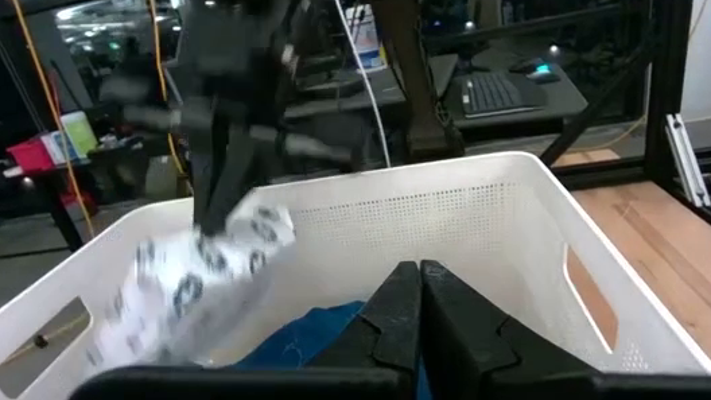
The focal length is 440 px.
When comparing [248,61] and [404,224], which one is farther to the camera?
[404,224]

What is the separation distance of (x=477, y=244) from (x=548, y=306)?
9.2 centimetres

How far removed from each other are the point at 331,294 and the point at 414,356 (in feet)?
1.229

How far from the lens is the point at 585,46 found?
3.283m

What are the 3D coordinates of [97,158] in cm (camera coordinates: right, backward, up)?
(-123.3, -209.8, 19.9)

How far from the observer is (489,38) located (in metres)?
3.288

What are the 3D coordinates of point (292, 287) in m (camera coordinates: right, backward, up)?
(-0.062, -0.431, -0.087)

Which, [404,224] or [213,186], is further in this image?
[404,224]

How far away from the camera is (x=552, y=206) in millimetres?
298

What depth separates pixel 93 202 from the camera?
3.352 metres

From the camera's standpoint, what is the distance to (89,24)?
10.760 ft

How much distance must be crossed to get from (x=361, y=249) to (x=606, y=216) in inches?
18.60

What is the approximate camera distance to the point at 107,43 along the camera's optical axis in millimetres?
3324

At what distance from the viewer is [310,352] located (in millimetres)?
379

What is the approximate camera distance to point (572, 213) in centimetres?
26.0

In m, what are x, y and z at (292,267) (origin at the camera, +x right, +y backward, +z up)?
(-0.060, -0.423, -0.065)

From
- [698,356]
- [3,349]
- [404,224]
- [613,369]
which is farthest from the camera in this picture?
[404,224]

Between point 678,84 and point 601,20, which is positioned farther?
point 601,20

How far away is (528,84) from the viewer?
117.8cm

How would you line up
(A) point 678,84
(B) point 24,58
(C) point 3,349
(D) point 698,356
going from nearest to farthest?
(D) point 698,356 → (C) point 3,349 → (A) point 678,84 → (B) point 24,58

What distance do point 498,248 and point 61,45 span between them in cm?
393.2

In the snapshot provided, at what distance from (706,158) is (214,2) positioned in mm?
805

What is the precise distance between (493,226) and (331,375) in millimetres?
372
